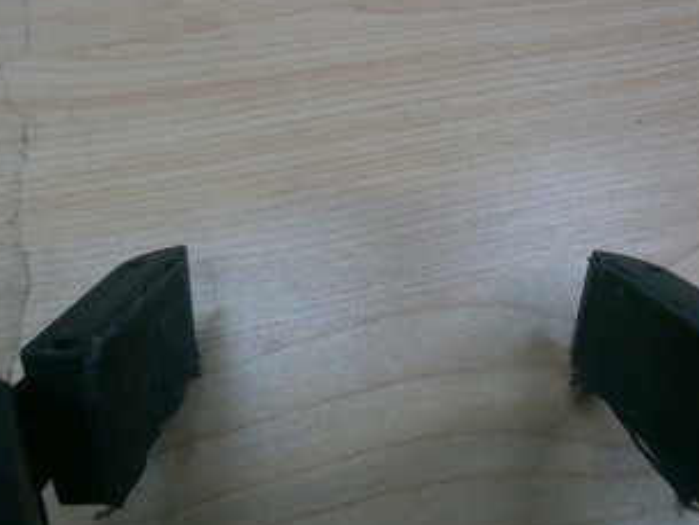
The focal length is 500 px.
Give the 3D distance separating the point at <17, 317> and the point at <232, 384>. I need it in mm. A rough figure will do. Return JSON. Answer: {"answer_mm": 57}
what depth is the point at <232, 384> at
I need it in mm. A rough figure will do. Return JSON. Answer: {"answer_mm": 119}
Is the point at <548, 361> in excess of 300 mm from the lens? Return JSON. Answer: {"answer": false}
